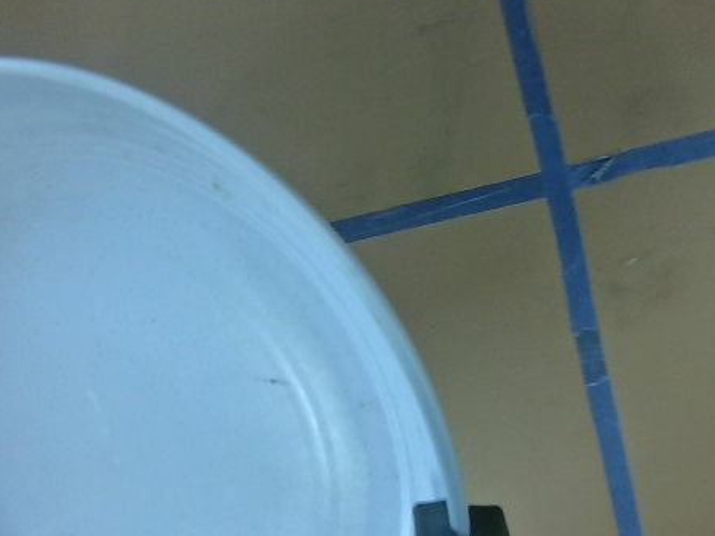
1. Which sits in front relative to the camera, point x=252, y=509 or point x=415, y=114? Tell me briefly.
That's point x=252, y=509.
2. What's the distance between point x=675, y=47 and point x=310, y=279? Tell me briefly.
They're about 184 mm apart.
3. By what amount is point x=675, y=47 deeper than point x=372, y=318? Tell me briefly.
Point x=675, y=47 is farther by 103 mm.
4. Can you see whether point x=436, y=308 or point x=154, y=477 is farther from the camera? Tell me briefly.
Point x=436, y=308.
